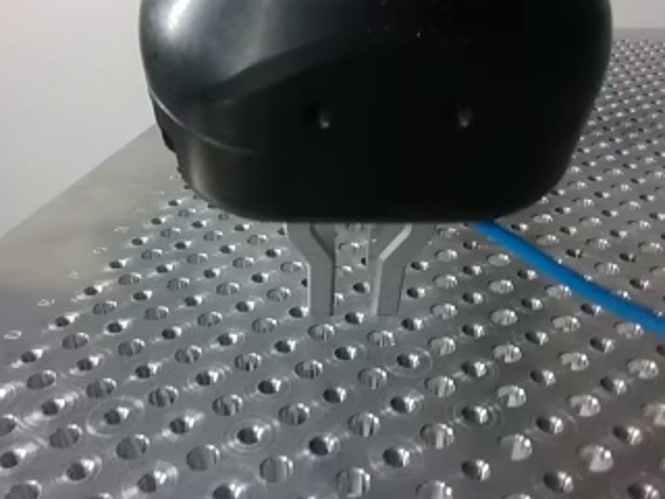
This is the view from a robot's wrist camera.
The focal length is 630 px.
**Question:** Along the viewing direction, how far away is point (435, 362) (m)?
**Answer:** around 0.200m

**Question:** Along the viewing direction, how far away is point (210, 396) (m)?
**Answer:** around 0.186m

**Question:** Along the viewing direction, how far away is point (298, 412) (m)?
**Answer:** around 0.182m

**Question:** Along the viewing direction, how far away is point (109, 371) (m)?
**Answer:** around 0.196m

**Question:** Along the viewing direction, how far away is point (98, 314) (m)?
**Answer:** around 0.223m

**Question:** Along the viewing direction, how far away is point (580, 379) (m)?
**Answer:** around 0.193m

